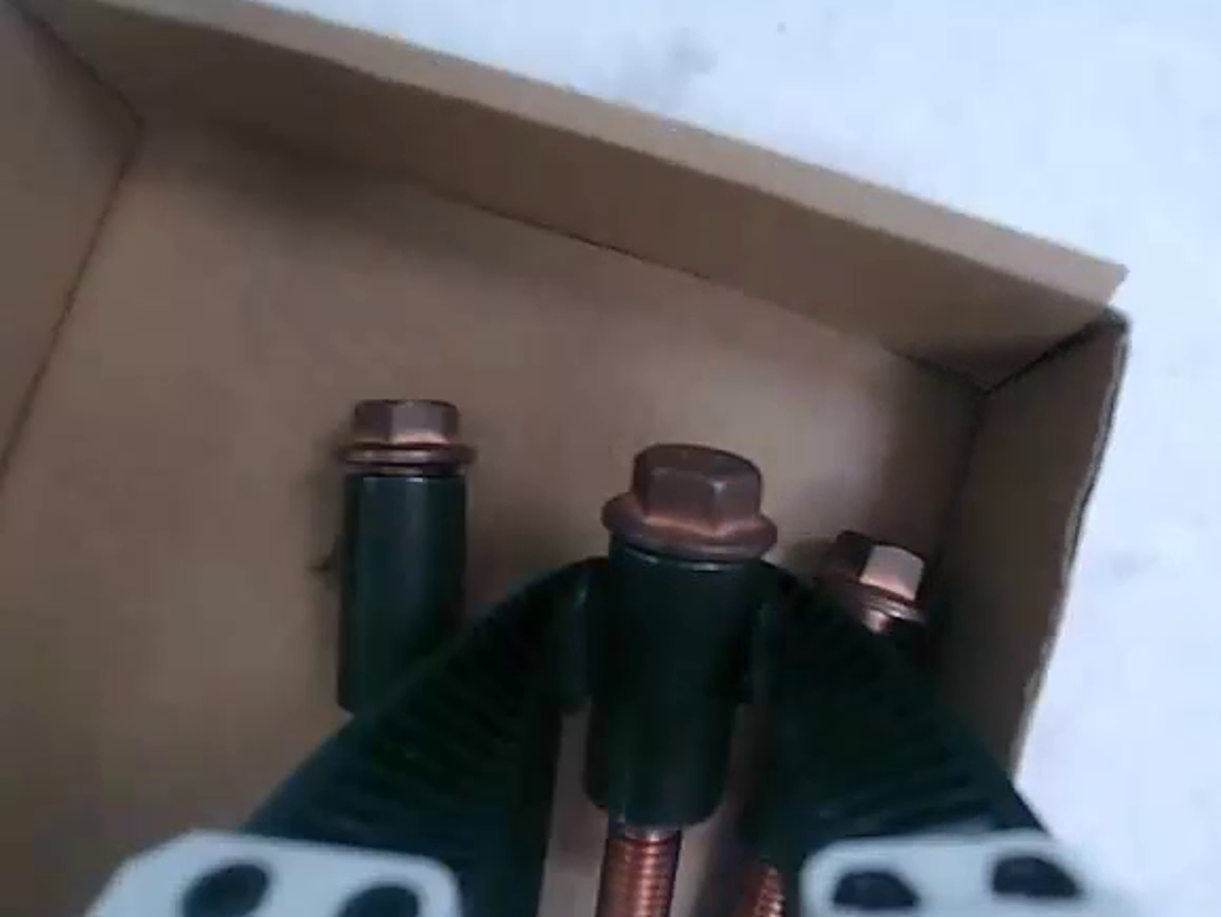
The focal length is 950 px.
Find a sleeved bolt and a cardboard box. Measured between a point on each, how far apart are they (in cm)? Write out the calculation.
Sleeved bolt: at (691, 510), depth ≈ 11.4 cm
Cardboard box: at (634, 159), depth ≈ 12.3 cm
Difference in the image plane ≈ 4.5 cm
Depth difference = 12.3 - 11.4 = 0.9 cm
Straight-line distance = sqrt(difference in the image plane^2 + depth difference^2) = sqrt(4.5^2 + 0.9^2) = 4.6 cm
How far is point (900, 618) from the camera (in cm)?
14.4
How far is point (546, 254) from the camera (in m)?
0.162
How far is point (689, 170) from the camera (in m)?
0.122
